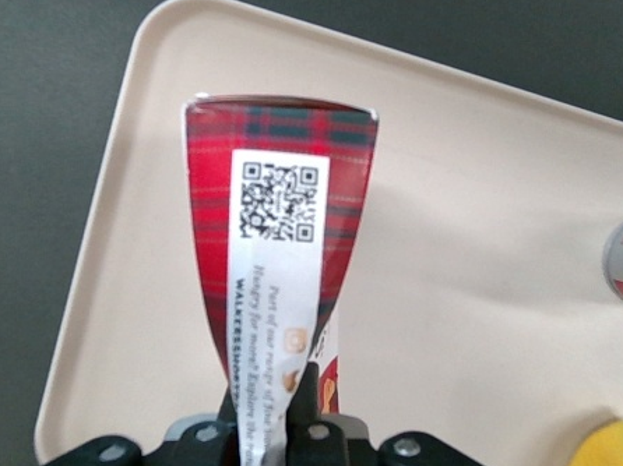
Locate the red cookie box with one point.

(277,288)

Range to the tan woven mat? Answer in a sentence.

I can't answer that: there isn't a tan woven mat in the photo.

